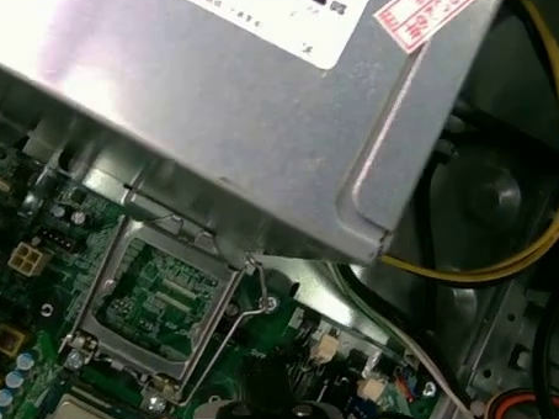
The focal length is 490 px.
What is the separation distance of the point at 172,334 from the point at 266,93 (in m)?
0.153

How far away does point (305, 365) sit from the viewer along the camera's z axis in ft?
0.634

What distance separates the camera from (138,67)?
59mm

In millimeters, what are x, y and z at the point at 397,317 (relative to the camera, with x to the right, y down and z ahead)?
(47, 43, 205)

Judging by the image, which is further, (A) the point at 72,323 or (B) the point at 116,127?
(A) the point at 72,323

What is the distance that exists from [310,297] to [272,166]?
0.520 ft

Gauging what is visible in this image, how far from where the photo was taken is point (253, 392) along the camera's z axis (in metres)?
0.118

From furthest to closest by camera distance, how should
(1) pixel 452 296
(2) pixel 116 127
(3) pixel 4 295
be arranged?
(1) pixel 452 296
(3) pixel 4 295
(2) pixel 116 127

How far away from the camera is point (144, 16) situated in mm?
59

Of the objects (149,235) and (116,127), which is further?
(149,235)

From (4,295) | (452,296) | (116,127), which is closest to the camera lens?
(116,127)

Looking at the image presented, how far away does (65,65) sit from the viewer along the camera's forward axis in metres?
0.058

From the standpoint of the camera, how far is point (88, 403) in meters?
0.182

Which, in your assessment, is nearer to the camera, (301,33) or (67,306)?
(301,33)

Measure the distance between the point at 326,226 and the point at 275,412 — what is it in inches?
2.46

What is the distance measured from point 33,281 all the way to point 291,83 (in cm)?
16.5

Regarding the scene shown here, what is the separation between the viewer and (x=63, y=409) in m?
0.179

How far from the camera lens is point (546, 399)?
0.498ft

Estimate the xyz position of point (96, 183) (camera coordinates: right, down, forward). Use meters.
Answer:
(-0.076, -0.011, 0.197)

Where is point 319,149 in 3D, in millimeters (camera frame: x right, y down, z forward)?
(5, -7, 61)

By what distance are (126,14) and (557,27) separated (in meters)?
0.136

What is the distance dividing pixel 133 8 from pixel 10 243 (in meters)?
0.159

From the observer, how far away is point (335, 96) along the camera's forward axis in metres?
0.062
